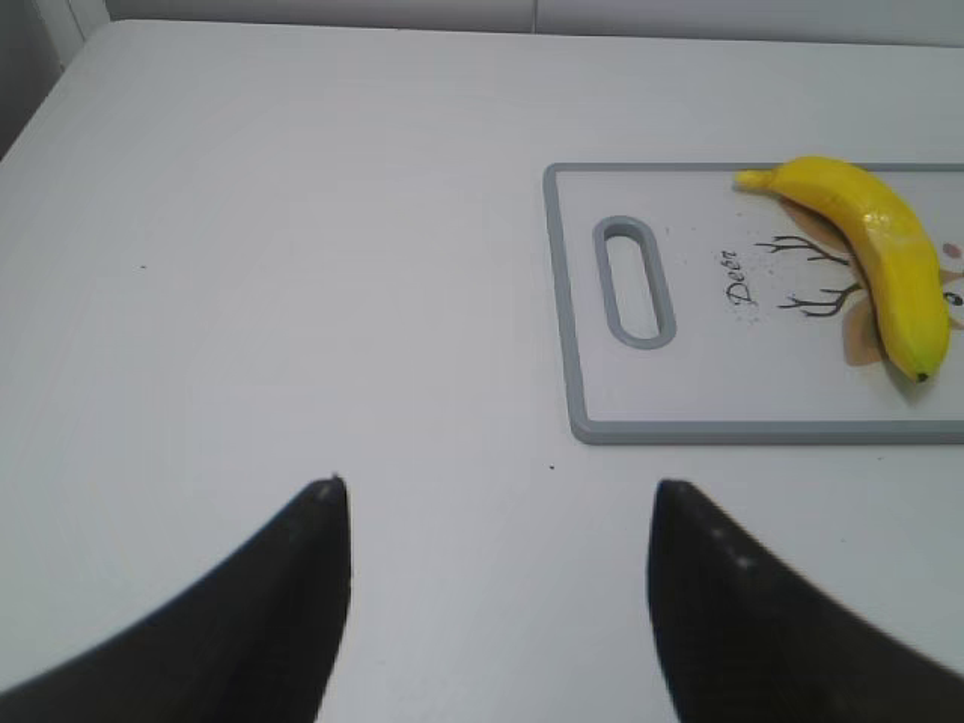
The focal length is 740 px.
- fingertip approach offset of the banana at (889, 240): 33 centimetres.
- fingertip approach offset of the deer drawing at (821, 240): 38 centimetres.
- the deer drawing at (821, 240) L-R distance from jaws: 21 centimetres to the right.
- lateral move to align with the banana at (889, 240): 23 centimetres to the right.
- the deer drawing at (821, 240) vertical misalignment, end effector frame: 4 centimetres down.
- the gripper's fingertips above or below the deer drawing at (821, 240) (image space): Below.
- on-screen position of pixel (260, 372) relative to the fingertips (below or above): Above.
